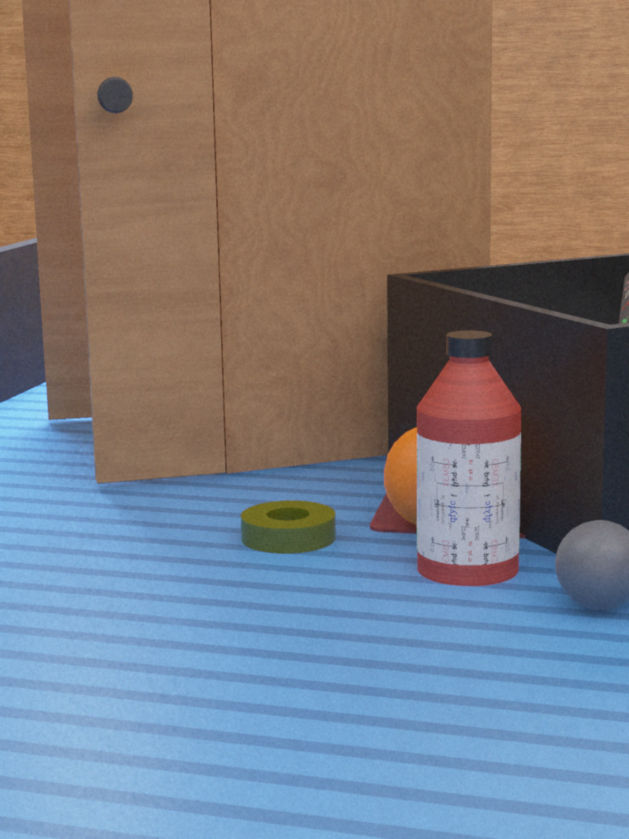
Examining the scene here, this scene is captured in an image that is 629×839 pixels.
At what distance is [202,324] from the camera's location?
3.995 ft

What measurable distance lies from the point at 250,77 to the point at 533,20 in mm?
3540

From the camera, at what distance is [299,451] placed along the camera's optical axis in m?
1.277

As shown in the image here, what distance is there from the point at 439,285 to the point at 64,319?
0.436 meters

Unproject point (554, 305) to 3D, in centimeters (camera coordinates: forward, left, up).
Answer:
(129.2, -21.1, 10.0)

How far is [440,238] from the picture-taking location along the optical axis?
4.198 feet

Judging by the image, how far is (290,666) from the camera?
86.1 cm

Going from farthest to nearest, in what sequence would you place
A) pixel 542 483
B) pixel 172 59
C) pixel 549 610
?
pixel 172 59 → pixel 542 483 → pixel 549 610

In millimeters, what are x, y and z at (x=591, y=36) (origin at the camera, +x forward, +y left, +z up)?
(4497, -846, 1169)

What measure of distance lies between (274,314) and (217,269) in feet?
0.215

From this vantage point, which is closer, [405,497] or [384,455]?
[405,497]

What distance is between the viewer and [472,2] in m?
1.243

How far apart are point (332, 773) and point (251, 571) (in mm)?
305

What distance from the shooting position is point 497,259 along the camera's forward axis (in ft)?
15.483

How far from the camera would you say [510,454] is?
97.5 centimetres

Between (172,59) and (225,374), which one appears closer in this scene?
(172,59)

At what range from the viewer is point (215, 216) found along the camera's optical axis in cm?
120.0

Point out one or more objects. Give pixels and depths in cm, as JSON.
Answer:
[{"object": "ball", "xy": [595, 564], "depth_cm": 91.0}]
